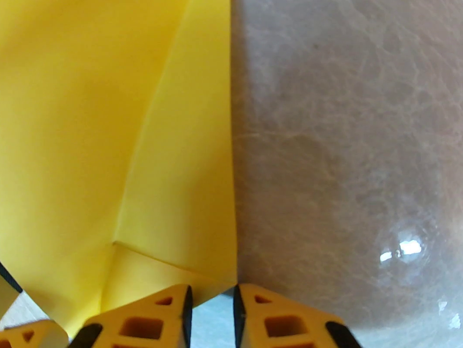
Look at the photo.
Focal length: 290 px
Input: In the wrist camera, up or down from the end effector centerline, how far is the yellow paper located at (78, 68)?
[A] up 6.6 centimetres [B] down 6.6 centimetres
Output: A
Input: Must the jaws be moved left so they line up with the yellow paper located at (78, 68)?
[A] Yes [B] No
Output: A
Input: Give me the depth of the yellow paper located at (78, 68).
[A] 4.8 centimetres [B] 15.8 centimetres [C] 2.7 centimetres [D] 8.7 centimetres
Output: D
